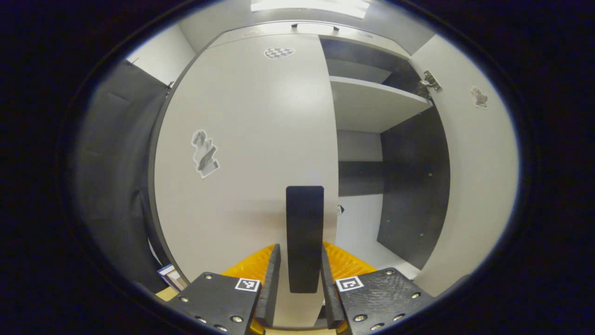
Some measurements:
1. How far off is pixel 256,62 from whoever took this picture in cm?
about 18.0 cm
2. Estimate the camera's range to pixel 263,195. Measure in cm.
about 16.3 cm
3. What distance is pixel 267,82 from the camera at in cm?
about 17.5 cm
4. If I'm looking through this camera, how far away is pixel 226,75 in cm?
about 17.9 cm
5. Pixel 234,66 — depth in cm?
about 18.0 cm
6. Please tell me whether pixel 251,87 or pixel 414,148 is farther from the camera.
pixel 414,148
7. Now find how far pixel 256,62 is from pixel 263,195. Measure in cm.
about 23.8 cm
